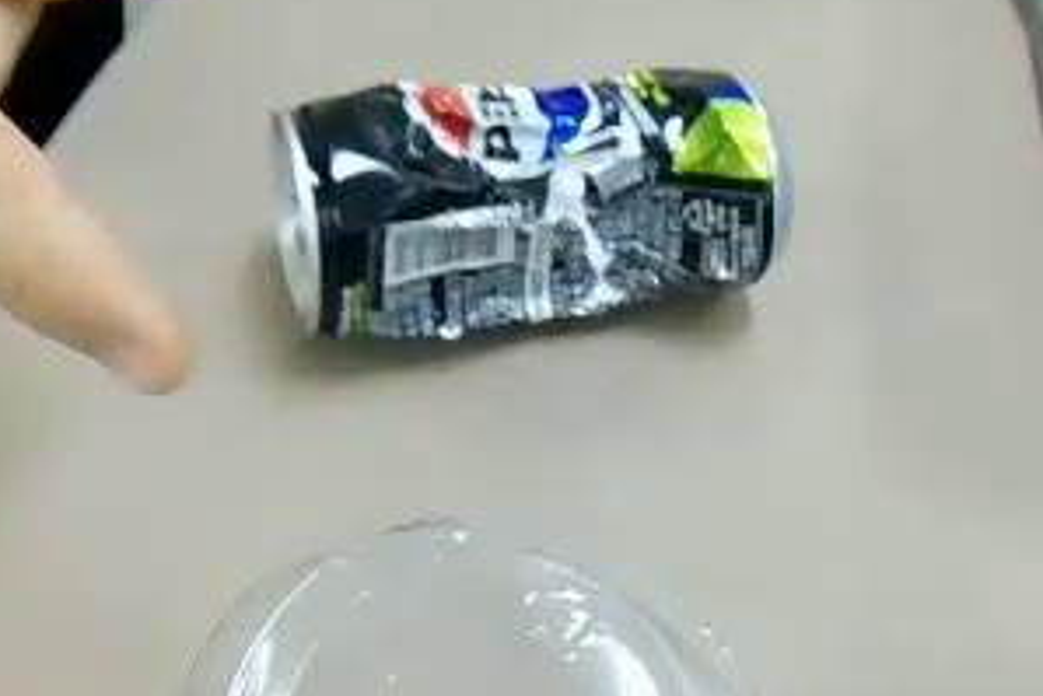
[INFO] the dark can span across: 5.4 cm
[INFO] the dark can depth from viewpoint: 26.0 cm
